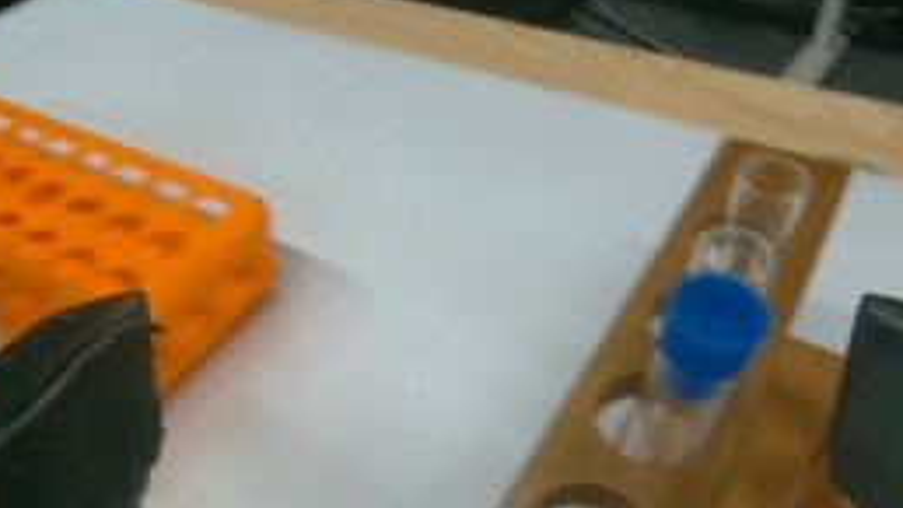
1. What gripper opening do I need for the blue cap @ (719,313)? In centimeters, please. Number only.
1.5
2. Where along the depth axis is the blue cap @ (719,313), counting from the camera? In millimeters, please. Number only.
124
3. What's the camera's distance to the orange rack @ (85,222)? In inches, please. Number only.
11.0
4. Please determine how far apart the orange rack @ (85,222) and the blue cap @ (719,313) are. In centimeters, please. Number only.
23.2
